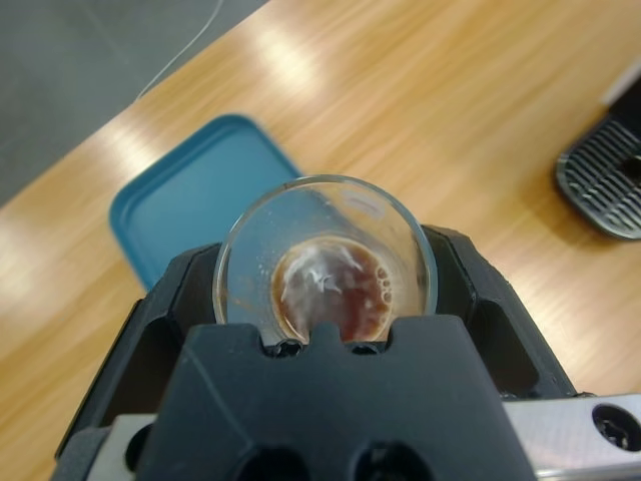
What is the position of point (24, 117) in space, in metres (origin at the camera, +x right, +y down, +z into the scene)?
(-1.560, -0.734, 1.475)

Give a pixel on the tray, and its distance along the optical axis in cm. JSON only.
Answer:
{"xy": [191, 195], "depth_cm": 28.2}

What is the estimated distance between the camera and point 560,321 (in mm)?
215

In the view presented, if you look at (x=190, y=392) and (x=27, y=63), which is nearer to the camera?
(x=190, y=392)

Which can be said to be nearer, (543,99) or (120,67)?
(543,99)

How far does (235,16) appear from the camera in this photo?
1382 mm

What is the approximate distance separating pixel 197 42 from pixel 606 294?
1767 mm

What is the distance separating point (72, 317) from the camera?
0.899 feet

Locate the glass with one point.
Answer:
[326,267]

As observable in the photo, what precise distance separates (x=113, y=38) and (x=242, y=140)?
1.881 meters

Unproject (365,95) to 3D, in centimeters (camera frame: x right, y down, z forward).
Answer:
(3.6, -15.4, 27.9)

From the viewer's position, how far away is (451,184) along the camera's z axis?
9.77 inches

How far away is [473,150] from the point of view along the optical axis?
9.90 inches

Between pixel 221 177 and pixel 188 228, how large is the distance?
0.057 metres

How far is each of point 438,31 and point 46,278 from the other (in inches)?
17.67

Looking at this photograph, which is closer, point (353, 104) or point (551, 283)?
point (551, 283)

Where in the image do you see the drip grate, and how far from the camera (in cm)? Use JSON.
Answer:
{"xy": [605, 185], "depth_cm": 20.6}

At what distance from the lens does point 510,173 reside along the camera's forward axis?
243mm

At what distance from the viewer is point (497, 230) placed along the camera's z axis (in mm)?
235

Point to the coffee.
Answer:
(332, 291)

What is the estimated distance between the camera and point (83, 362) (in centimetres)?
26.3
